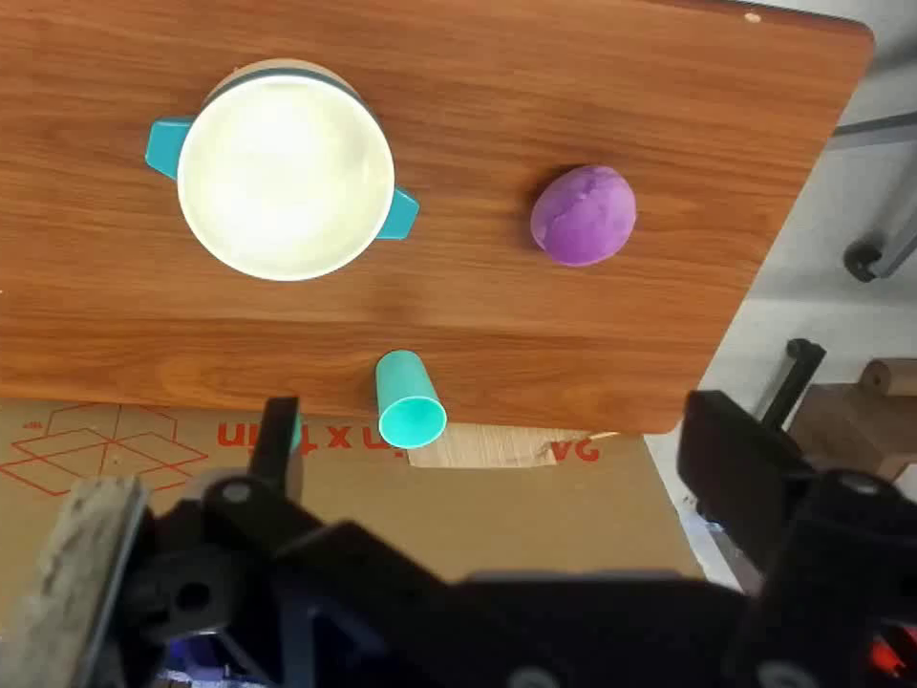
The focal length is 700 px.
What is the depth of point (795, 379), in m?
1.488
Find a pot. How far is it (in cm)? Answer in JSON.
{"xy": [287, 178], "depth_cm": 43.6}
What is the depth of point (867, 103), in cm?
121.2
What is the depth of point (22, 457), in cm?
53.3
